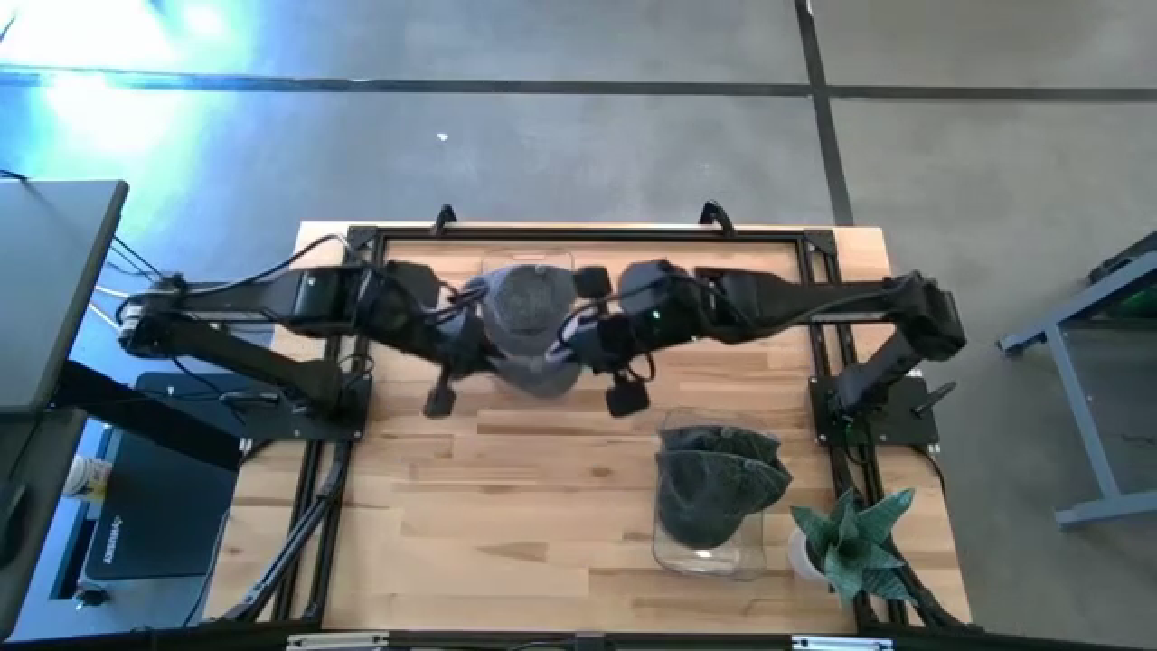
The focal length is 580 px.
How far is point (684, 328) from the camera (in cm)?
65.0
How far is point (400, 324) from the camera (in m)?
0.639
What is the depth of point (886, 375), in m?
0.807
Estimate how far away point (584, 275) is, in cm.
69.1
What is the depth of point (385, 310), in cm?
60.8
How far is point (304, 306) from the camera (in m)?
0.622
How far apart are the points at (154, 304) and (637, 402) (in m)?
0.562
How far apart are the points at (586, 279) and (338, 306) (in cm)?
28.3
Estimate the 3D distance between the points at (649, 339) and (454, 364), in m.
0.237
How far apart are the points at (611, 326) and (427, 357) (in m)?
0.229
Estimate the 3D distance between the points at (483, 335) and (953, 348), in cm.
55.3
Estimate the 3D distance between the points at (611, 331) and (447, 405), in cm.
21.2
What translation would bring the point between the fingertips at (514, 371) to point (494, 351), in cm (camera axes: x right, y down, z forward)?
-2.3, -2.7, -2.2
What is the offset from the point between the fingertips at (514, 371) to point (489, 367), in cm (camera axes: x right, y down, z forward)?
-2.9, -0.7, -3.2
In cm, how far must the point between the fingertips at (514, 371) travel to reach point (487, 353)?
4.8
